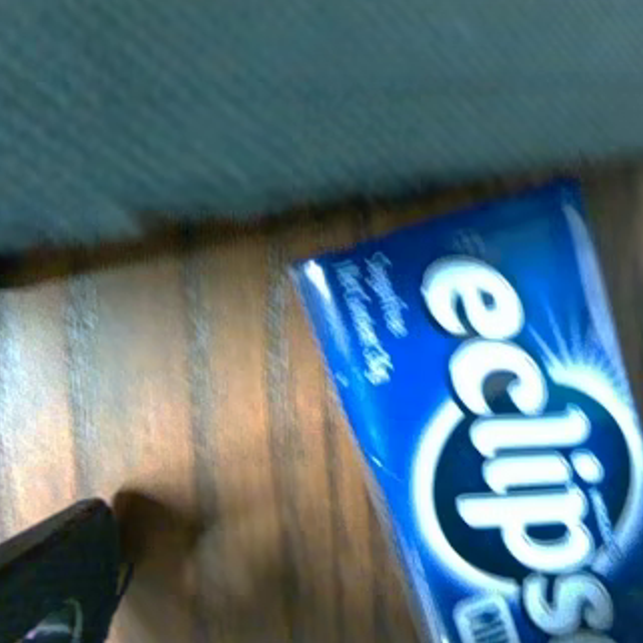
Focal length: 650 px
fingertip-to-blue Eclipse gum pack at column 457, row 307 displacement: 0.6 centimetres right; 3.8 centimetres up; 0.2 centimetres forward
